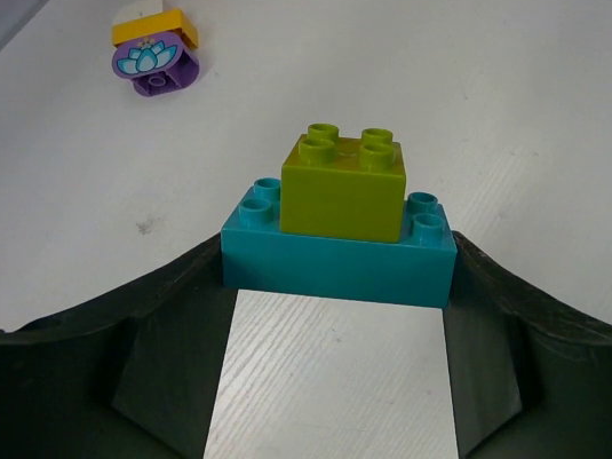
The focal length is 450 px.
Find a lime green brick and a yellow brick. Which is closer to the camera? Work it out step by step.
Lime green brick: pixel (342, 184), depth ≈ 11.3 cm
Yellow brick: pixel (156, 24), depth ≈ 37.4 cm
Compare the depths: 11.3 < 37.4
Closer to the camera: lime green brick
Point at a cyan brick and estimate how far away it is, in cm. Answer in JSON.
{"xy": [339, 259], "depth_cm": 11.9}
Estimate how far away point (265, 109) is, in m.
0.371
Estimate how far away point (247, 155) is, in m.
0.360
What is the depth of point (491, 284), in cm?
9.8
